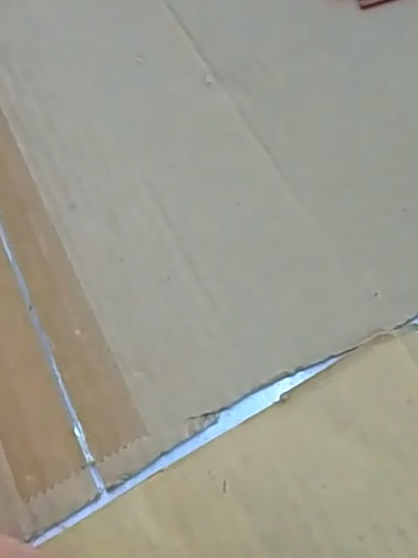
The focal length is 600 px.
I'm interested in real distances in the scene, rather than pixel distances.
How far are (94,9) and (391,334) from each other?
0.708 feet

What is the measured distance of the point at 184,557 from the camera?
196 mm

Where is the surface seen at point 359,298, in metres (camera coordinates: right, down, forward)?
(0.056, 0.007, 0.218)

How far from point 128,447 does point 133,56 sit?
17.6 cm

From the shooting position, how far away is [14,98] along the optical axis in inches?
10.87

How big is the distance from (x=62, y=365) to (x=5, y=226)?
6.6 centimetres

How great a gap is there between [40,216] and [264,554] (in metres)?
0.152

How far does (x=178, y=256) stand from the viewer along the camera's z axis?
0.771 feet

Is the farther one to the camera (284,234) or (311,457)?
(284,234)

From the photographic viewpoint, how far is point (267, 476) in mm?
200

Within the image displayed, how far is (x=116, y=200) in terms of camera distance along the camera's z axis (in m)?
0.250

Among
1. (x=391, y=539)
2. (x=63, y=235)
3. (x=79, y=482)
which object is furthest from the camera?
(x=63, y=235)

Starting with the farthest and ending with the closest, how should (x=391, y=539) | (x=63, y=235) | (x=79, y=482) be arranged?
(x=63, y=235) → (x=79, y=482) → (x=391, y=539)

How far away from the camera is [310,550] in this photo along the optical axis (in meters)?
0.190

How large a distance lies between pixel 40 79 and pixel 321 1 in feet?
0.456

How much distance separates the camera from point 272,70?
268 millimetres

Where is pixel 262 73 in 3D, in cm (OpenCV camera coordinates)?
(2.5, -9.4, 26.8)

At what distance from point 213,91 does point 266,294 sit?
0.102 meters

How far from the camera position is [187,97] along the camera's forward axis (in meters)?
0.270

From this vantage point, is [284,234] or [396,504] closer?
[396,504]

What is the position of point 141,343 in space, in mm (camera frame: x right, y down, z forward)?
(-24, 23, 223)

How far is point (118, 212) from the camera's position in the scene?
0.247m

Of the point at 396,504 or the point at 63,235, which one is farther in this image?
the point at 63,235
